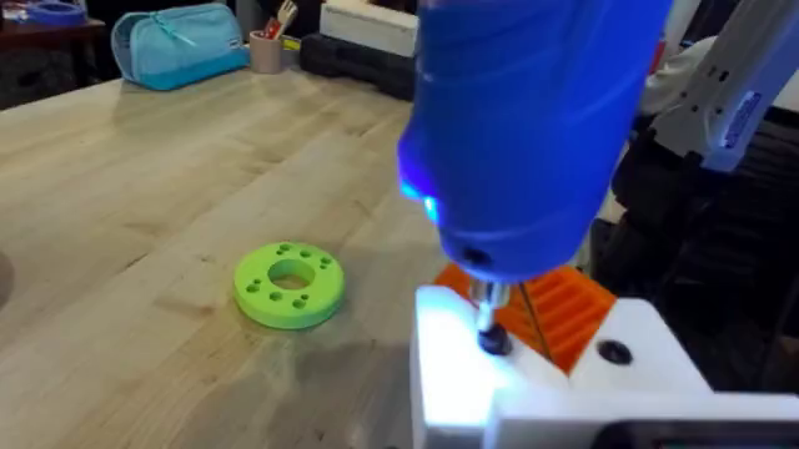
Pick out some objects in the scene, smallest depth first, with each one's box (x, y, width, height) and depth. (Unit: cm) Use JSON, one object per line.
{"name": "green round disc", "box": [233, 242, 112, 87], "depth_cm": 38.4}
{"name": "light blue pencil case", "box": [111, 4, 139, 86], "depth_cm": 66.2}
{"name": "white box", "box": [320, 0, 98, 57], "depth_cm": 81.4}

